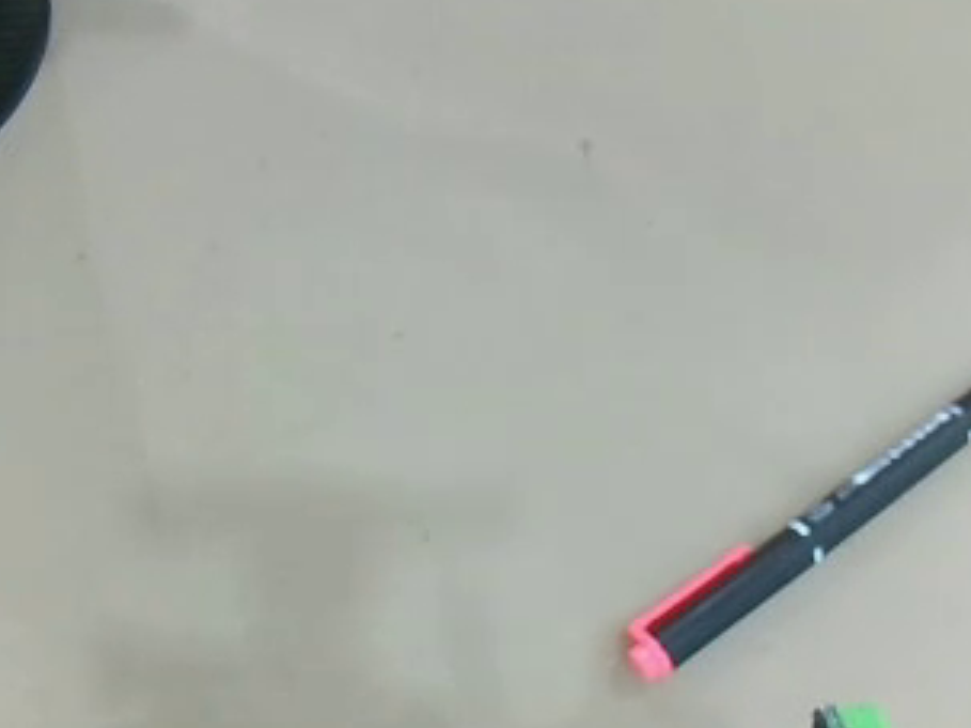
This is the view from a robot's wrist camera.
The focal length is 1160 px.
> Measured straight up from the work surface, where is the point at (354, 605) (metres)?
0.000
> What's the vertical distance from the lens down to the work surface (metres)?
0.246
